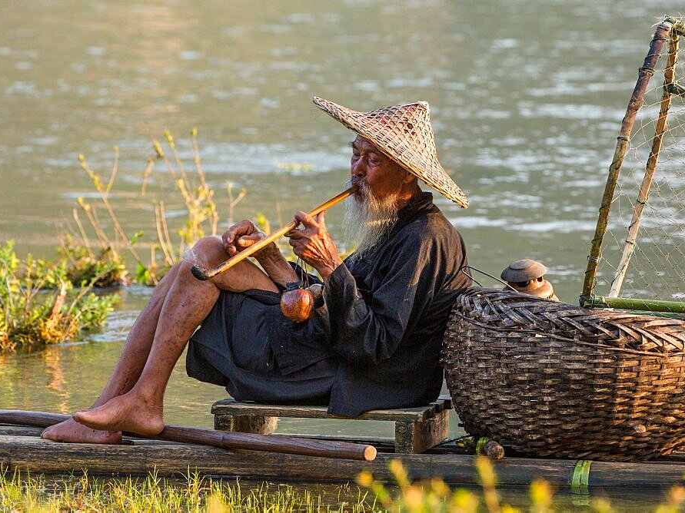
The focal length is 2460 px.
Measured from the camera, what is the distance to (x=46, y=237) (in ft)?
59.3

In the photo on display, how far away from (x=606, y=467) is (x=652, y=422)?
8.7 inches

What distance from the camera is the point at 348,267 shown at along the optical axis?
958 cm

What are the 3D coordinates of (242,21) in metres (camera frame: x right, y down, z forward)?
(-1.94, -4.58, 47.87)

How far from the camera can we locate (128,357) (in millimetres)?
9442

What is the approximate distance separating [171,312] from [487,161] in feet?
49.7

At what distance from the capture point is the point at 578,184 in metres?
22.0

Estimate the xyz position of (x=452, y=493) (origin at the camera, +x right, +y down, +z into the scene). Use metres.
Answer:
(0.39, 0.84, 8.74)

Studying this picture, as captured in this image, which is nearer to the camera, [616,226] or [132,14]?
[616,226]

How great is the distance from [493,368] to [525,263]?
964mm

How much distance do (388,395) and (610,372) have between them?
100cm

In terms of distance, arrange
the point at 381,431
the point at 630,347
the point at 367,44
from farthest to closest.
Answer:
1. the point at 367,44
2. the point at 381,431
3. the point at 630,347

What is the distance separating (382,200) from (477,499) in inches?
52.6

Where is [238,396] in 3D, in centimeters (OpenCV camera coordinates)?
(-38, 52, 912)

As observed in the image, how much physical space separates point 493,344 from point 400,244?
25.7 inches

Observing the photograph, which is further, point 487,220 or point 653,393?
point 487,220

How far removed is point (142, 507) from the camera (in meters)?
8.15

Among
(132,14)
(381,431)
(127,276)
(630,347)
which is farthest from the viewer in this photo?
(132,14)

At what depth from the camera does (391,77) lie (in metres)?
33.5

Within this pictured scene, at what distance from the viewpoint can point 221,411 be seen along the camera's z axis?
29.4 feet

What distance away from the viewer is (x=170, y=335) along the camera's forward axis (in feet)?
30.1

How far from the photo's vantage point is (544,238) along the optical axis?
18.3m
